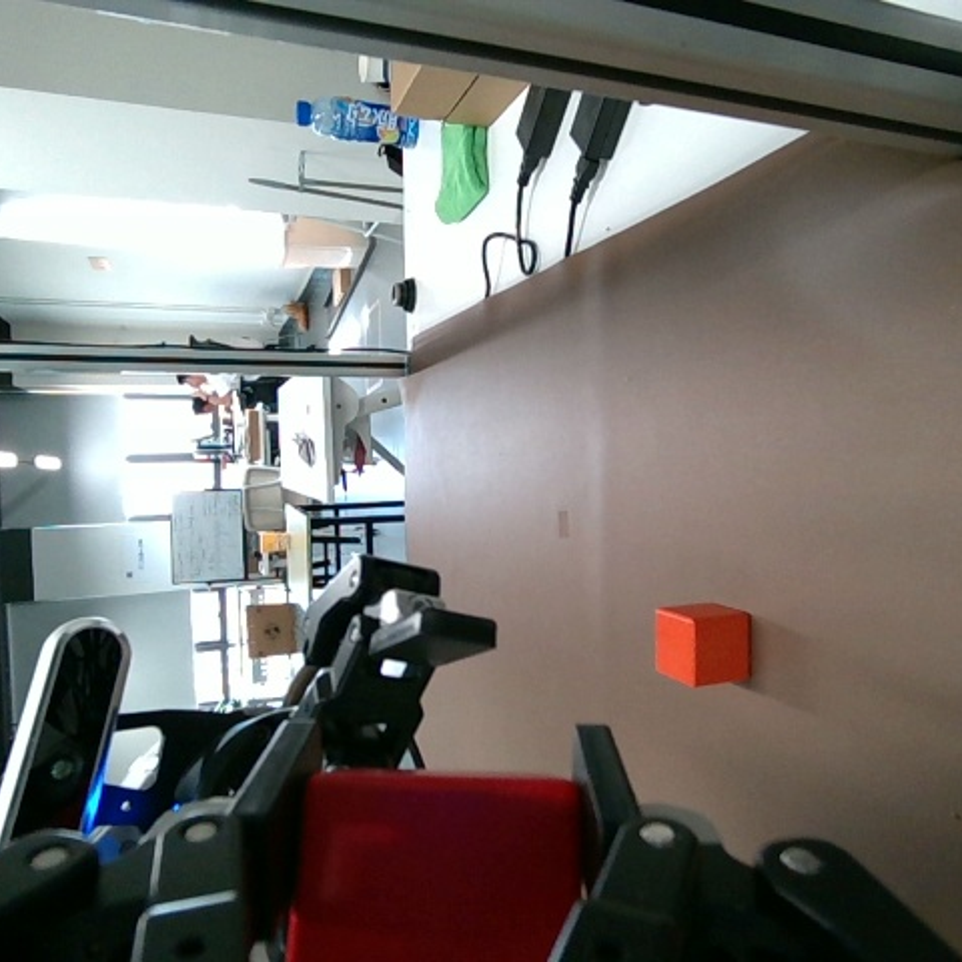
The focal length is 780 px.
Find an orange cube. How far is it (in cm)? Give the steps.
Pixel: (700, 644)
Opposite edges: (656, 646), (752, 646)
Size in the image = 752 - 656 = 96 px
Real size ≈ 6.9 cm
Distance = focal length · real size / size in the image = 780 · 6.9 / 96 = 56.1 cm
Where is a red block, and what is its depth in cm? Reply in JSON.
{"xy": [437, 862], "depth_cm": 13.9}
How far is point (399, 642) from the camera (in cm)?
32.5
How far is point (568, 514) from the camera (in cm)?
84.0
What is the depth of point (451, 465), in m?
1.231
